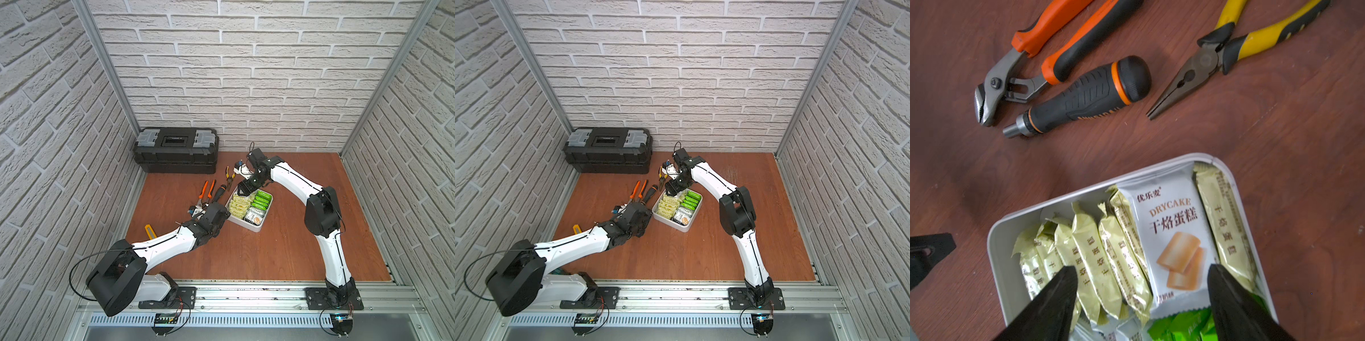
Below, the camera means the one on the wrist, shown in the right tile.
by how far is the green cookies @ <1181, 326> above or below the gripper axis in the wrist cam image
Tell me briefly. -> About 2.3 inches down.
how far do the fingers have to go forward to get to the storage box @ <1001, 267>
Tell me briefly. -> Roughly 1.9 inches.
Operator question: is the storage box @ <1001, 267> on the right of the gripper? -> No
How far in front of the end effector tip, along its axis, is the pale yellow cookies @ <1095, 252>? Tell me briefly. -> 1.6 inches in the pointing direction.
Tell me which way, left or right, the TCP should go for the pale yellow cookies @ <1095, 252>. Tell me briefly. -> Should be left.
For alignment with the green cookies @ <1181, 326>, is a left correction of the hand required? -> No
